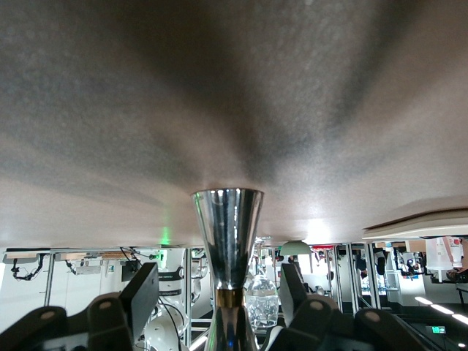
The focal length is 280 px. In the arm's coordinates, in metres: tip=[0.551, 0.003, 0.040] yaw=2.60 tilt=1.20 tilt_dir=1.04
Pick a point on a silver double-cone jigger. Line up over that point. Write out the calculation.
Silver double-cone jigger: at (227, 234)
Where the gripper would land: (215, 202)
Offset right in the image: about 0.007 m
Offset up in the image: about 0.027 m (measured in the arm's xy plane; from this camera angle, the point appears below the landing spot)
Image right, in the arm's axes = (cos(yaw), sin(yaw)) = (cos(2.60), sin(2.60)) = (-0.857, 0.516)
Image up, in the arm's axes = (-sin(yaw), cos(yaw)) = (-0.516, -0.857)
Move = offset right * image right + offset up * image up = 0.007 * (-0.857, 0.516) + 0.027 * (-0.516, -0.857) = (-0.020, -0.020) m
Goal = tip + move = (0.551, 0.003) + (-0.020, -0.020) = (0.531, -0.017) m
Length of the move = sqrt((-0.020)^2 + (-0.020)^2) = 0.028 m
Lined up before moving (within 0.02 m)? 0.028 >= 0.02, so no
